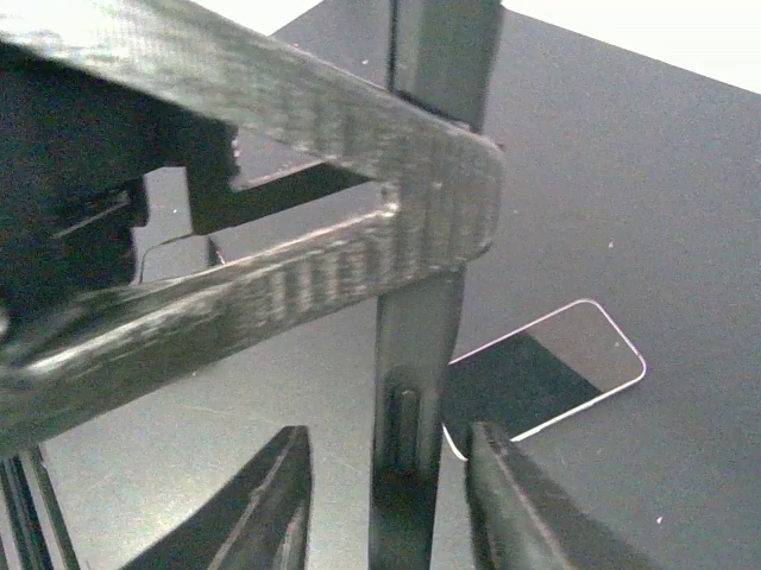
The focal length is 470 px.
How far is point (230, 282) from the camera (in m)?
0.06
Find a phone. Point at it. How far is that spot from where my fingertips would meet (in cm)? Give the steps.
Where the fingertips would meet: at (389, 448), depth ~ 9.6 cm
Phone: at (566, 361), depth ~ 33.9 cm
Forward = object depth - fingertip depth = 33.9 - 9.6 = 24.3 cm
Right of the fingertips ~ 13.7 cm
Down from the fingertips ~ 2.2 cm
Total distance = sqrt(forward**2 + right**2 + down**2) = sqrt(24.3**2 + 13.7**2 + 2.2**2) = 28.0 cm
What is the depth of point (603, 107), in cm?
46.9
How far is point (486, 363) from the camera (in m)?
0.35
